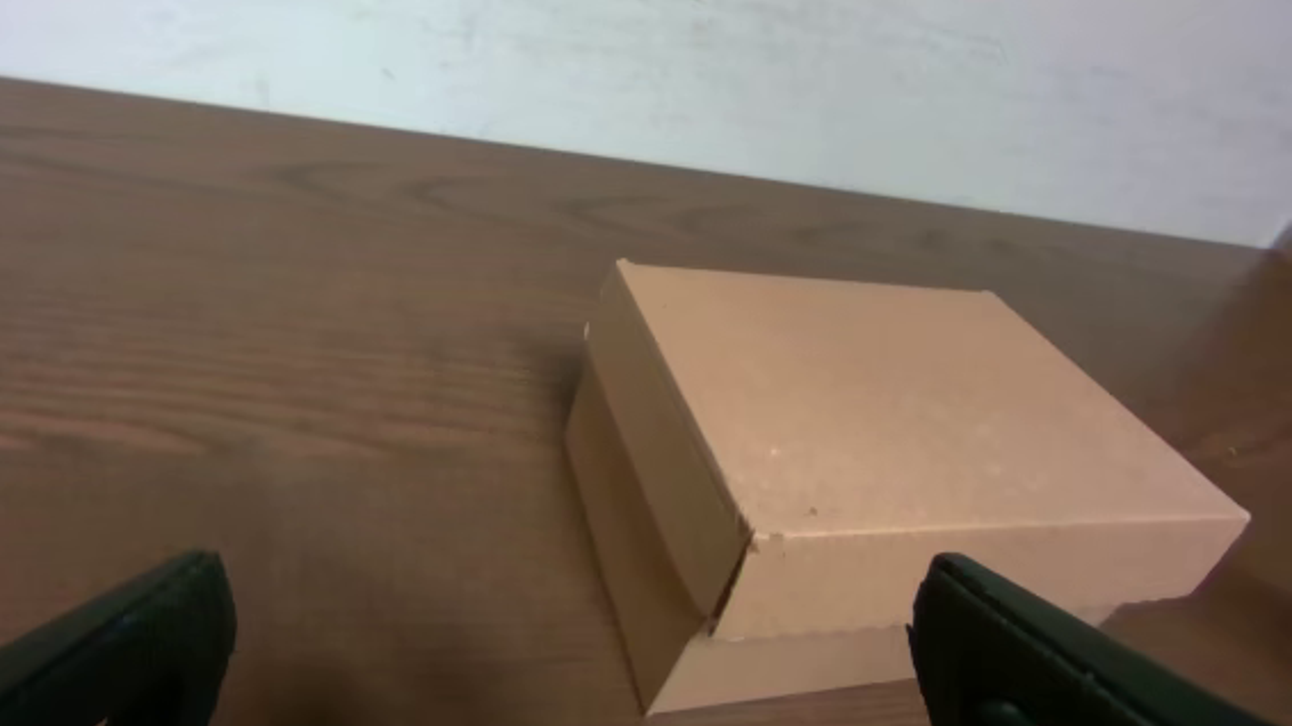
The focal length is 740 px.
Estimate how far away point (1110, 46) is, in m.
0.689
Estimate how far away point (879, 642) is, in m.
0.265
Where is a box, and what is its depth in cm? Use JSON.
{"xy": [832, 430], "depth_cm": 23.1}
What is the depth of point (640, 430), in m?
0.254
